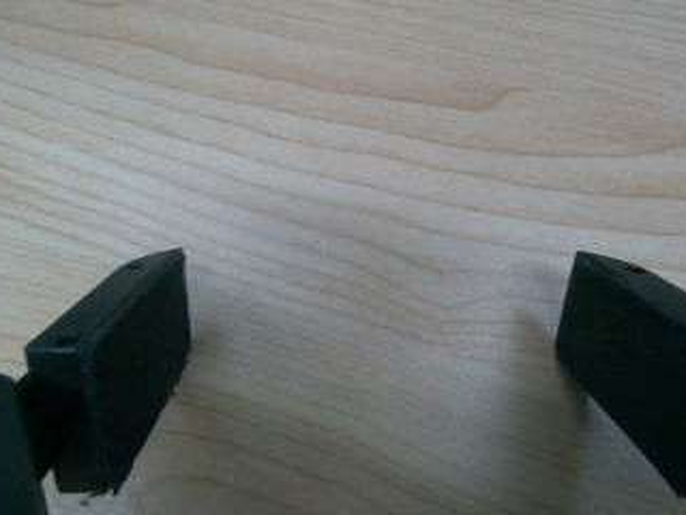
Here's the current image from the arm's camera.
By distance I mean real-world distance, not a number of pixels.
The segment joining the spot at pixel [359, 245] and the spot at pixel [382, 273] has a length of one centimetre.
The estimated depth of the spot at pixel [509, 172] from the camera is thirteen centimetres.
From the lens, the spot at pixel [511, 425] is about ten centimetres away.
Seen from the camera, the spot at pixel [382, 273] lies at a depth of eleven centimetres.
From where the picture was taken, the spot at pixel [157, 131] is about thirteen centimetres away.
